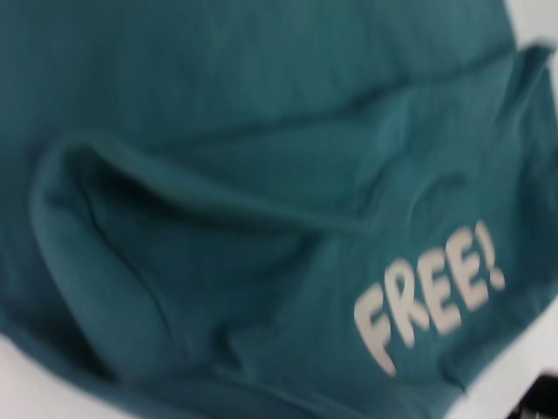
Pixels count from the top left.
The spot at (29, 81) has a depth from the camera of two hundred twenty-seven millimetres.
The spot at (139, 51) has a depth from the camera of two hundred fifty-seven millimetres.
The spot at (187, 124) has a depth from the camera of two hundred seventy-one millimetres.
